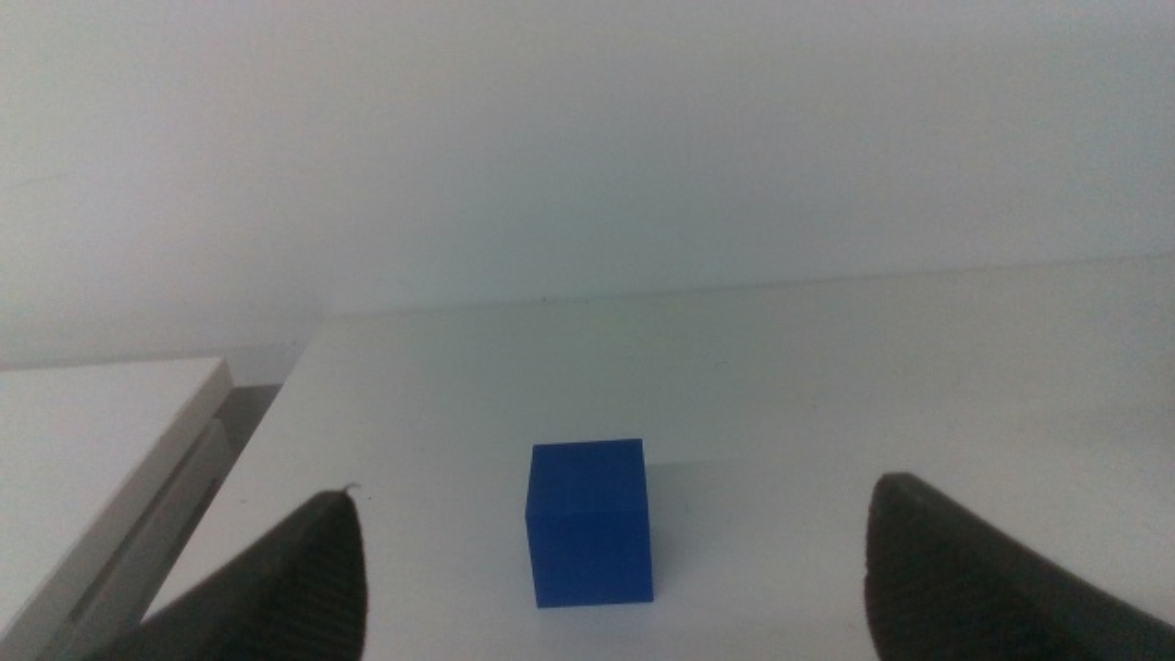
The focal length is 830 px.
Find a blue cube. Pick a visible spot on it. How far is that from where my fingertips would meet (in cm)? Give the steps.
Where the fingertips would meet: at (614, 547), depth ≈ 11.9 cm
Blue cube: at (584, 496), depth ≈ 34.4 cm
Ahead = object depth - fingertip depth = 34.4 - 11.9 = 22.5 cm
Right of the fingertips ≈ -0.5 cm
Down from the fingertips ≈ 3.8 cm
Total distance = √(ahead² + right² + down²) = √(22.5² + (-0.5)² + 3.8²) = 22.8 cm
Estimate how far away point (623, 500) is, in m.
0.340
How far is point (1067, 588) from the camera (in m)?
0.084
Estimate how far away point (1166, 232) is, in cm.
61.6
